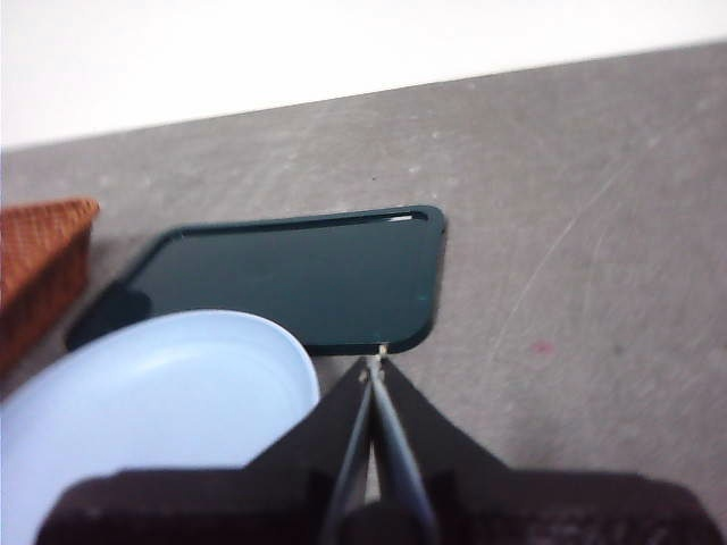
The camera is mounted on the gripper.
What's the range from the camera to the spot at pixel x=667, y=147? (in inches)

17.1 inches

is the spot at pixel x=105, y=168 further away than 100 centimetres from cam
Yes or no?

no

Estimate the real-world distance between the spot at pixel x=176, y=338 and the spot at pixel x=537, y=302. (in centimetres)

22.5 centimetres

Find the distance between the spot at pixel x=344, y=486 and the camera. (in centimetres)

8.5 centimetres

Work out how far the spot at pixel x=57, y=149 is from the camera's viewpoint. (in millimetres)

813 millimetres

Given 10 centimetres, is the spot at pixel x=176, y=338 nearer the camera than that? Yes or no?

no

